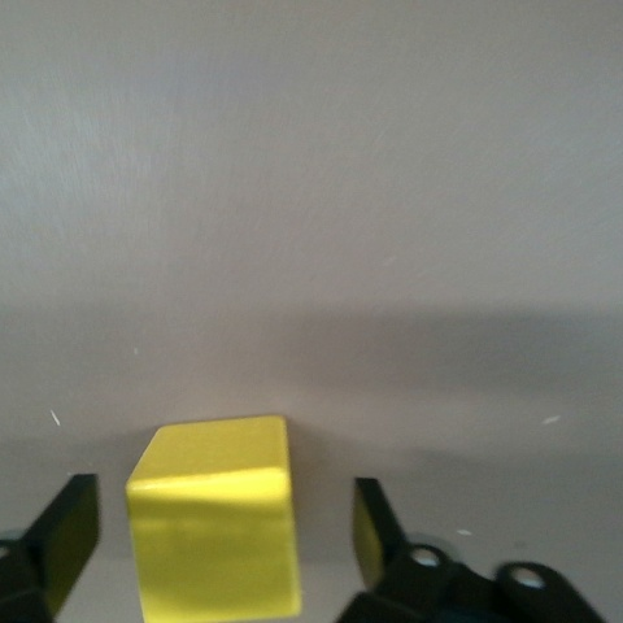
The end effector points straight at the yellow block after shifting 0.5 cm left and 1.3 cm up.
The distance between the camera and the yellow block comes out to 14.3 cm.
